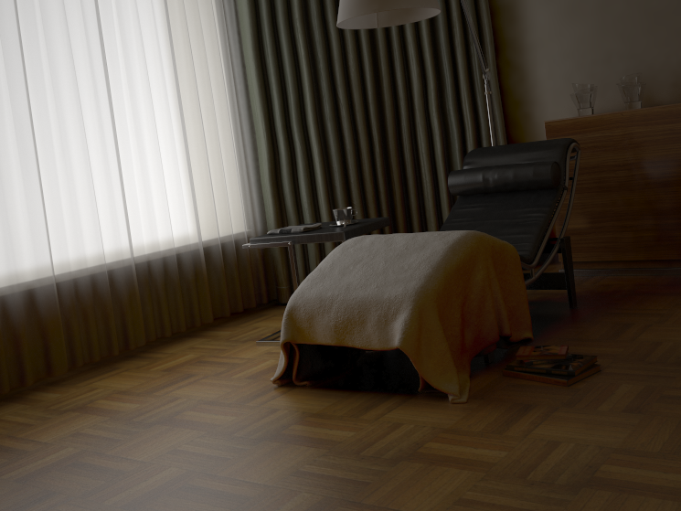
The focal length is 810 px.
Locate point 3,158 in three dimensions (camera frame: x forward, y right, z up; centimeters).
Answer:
(353, -147, 42)

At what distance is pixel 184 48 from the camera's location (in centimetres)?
438

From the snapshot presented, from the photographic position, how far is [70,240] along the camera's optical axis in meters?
3.81

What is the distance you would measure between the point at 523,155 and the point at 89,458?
2.48 m

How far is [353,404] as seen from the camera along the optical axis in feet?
9.35

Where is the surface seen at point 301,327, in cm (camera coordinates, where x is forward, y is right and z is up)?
(305, -15, -27)

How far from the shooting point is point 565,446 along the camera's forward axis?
88.2 inches

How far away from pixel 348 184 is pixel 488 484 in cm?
296

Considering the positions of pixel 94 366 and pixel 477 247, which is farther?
pixel 94 366

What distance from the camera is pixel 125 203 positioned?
4.03 m

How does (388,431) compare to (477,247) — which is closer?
(388,431)

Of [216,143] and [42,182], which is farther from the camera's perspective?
[216,143]

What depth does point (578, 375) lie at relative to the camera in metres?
2.76

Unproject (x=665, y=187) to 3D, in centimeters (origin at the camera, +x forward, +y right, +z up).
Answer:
(420, 171, 36)

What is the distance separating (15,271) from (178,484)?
1.63 m

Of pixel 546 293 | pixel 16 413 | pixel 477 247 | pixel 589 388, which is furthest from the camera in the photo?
pixel 546 293

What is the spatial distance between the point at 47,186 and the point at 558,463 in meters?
2.63

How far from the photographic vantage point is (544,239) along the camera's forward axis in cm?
365

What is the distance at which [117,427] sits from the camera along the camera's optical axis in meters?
2.96

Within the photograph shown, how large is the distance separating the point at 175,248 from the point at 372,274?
5.48ft

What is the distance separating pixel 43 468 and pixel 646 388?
195cm

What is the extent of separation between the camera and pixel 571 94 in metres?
4.50

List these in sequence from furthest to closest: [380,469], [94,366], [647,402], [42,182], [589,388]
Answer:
[94,366] > [42,182] > [589,388] > [647,402] > [380,469]
